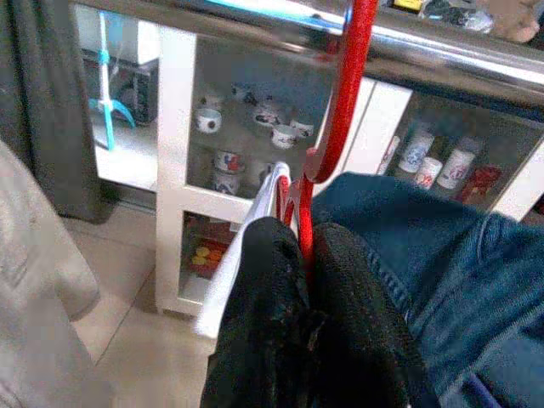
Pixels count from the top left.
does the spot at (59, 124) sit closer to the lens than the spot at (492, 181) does No
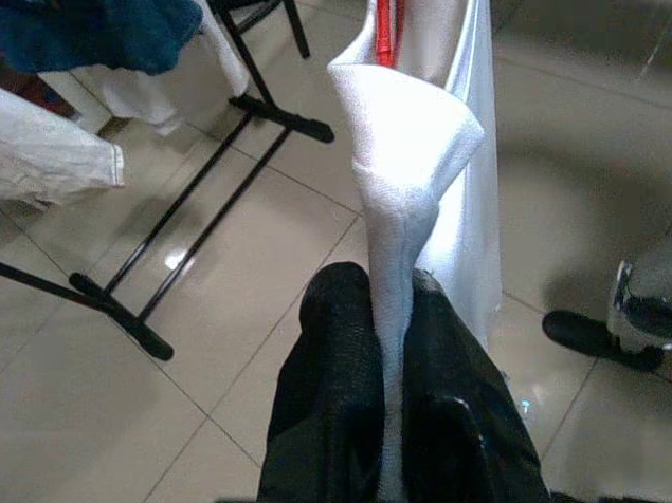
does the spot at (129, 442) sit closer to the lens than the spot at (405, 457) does No
